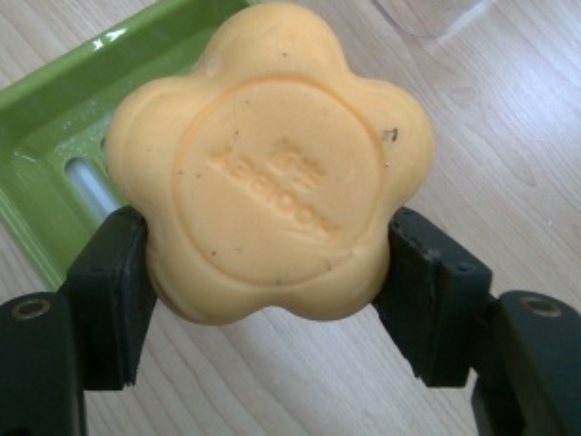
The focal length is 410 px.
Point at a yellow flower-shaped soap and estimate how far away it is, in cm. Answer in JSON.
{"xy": [269, 148], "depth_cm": 6.6}
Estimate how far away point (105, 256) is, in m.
0.070
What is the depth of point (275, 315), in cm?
17.9
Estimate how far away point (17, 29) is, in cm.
18.7
